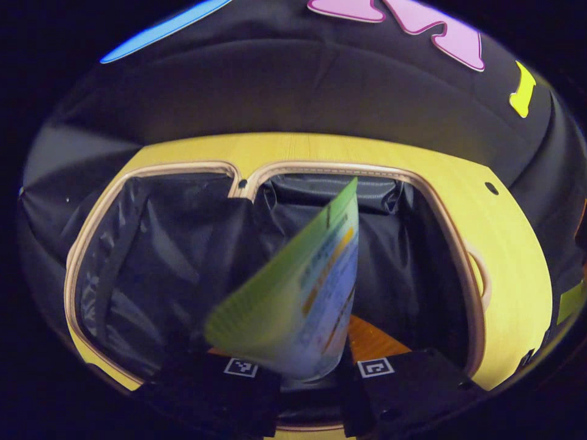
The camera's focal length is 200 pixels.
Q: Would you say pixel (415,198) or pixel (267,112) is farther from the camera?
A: pixel (267,112)
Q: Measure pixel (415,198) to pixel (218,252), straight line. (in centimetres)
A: 25.1 centimetres
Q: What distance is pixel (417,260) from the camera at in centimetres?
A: 19.9 centimetres
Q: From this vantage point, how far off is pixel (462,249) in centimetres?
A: 14.0 centimetres
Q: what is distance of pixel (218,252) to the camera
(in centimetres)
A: 16.3 centimetres
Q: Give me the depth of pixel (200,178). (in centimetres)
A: 25.2 centimetres
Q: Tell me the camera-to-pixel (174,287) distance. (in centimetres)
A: 16.2 centimetres
